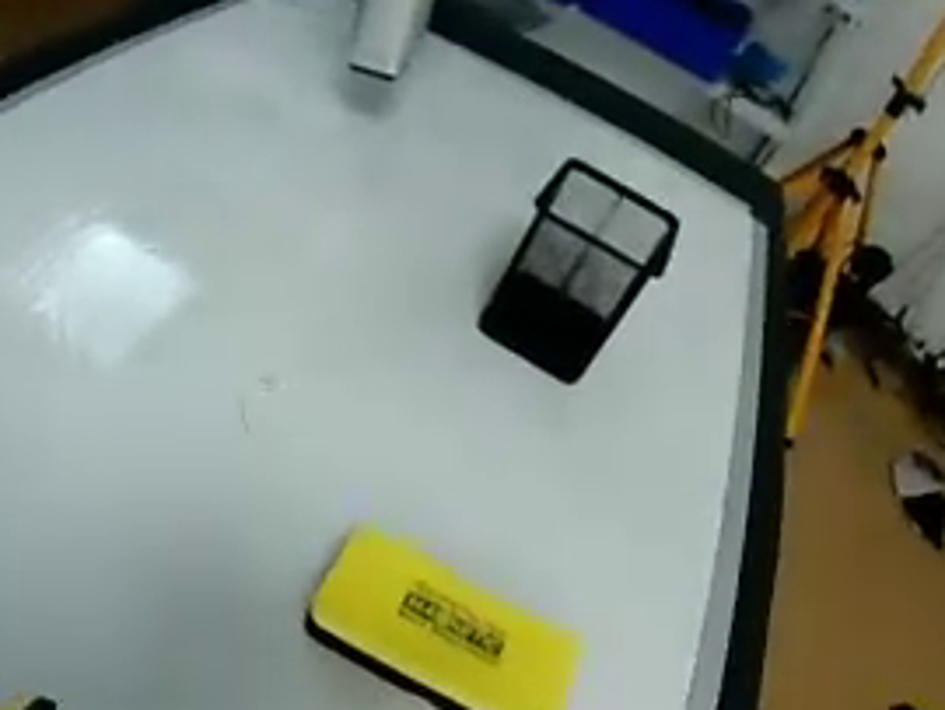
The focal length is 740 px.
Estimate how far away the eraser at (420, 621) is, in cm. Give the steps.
Real size ≈ 11.5 cm
Edge pixels: (327, 570), (570, 703)
Size in the image = √((570 - 327)² + (703 - 570)²) = 277 px
Distance = focal length · real size / size in the image = 740 · 11.5 / 277 = 30.7 cm
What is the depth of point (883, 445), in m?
2.013
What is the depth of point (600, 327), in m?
0.423
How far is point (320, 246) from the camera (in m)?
0.447
